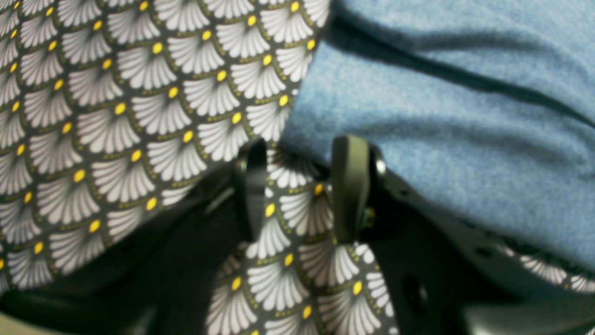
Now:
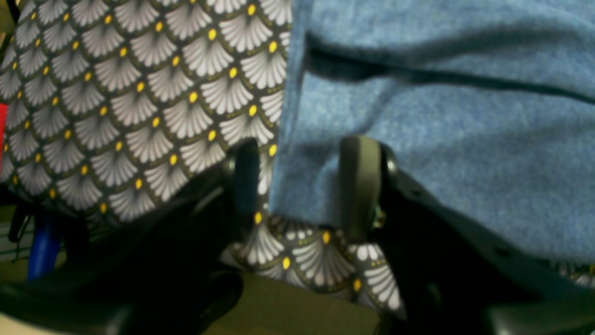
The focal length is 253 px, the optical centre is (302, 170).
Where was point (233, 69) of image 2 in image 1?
[96, 221]
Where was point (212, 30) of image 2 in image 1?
[80, 170]
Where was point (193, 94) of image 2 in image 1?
[38, 244]
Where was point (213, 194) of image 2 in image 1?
on the gripper
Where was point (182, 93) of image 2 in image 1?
[24, 240]
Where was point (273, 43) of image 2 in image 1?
[151, 199]
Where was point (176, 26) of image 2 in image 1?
[37, 155]
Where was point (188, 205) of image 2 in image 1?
on the gripper
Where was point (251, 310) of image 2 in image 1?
out of view
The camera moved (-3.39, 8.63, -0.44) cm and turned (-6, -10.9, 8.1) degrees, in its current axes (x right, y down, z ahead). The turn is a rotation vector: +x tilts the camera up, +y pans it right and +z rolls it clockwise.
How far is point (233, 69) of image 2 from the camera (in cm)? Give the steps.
Match in image 1: (96, 221)
Lens distortion: small
With the camera's turn undone = (96, 221) rotated by (6, 10.9, -8.1) degrees = (175, 211)
Disparity in y = 211 - 69 = 142 px
Pixels from centre = 211 - 170 = 41 px
Depth = (focal length * move down - pixels from centre * move ahead) / disparity = (253 * 8.63 - 41 * (-0.44)) / 142 = (2183.39 - (-18.04)) / 142 = 2201.43 / 142 = 15.5 cm
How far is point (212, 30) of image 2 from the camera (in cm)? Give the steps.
Match in image 1: (80, 170)
Lens distortion: small
With the camera's turn undone = (80, 170) rotated by (6, 10.9, -8.1) degrees = (154, 169)
Disparity in y = 169 - 30 = 139 px
Pixels from centre = 169 - 170 = -1 px
Depth = (focal length * move down - pixels from centre * move ahead) / disparity = (253 * 8.63 - (-1) * (-0.44)) / 139 = (2183.39 - 0.44) / 139 = 2182.95 / 139 = 15.7 cm
